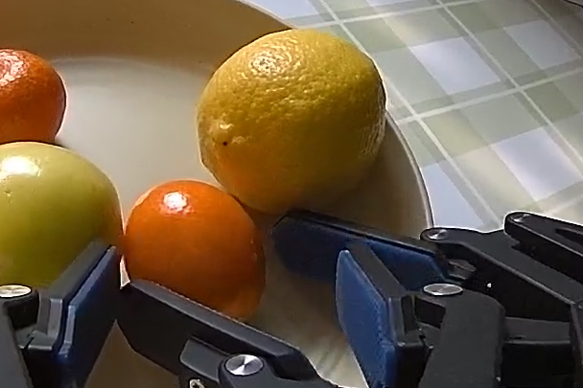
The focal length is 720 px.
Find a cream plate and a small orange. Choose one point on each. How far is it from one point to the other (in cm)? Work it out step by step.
Cream plate: at (144, 37), depth: about 26.8 cm
Small orange: at (192, 243), depth: about 17.6 cm
Offset across the image: about 6.2 cm
Depth offset = 26.8 - 17.6 = 9.2 cm
Distance = sqrt(offset across the image^2 + depth offset^2) = sqrt(6.2^2 + 9.2^2) = 11.1 cm
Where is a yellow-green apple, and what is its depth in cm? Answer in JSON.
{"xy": [34, 215], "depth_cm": 16.2}
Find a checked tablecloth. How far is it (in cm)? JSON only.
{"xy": [479, 18], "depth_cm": 34.5}
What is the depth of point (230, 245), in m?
0.18
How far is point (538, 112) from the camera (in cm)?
29.9
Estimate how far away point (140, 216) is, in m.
0.18
